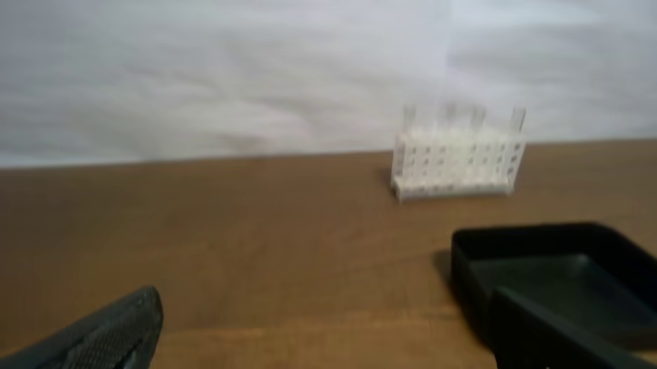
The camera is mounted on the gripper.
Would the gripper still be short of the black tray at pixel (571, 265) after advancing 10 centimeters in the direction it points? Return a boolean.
true
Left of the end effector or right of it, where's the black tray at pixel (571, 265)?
right
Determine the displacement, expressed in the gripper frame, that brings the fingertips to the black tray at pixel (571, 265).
right: 26.1 centimeters, down: 16.8 centimeters, forward: 23.2 centimeters
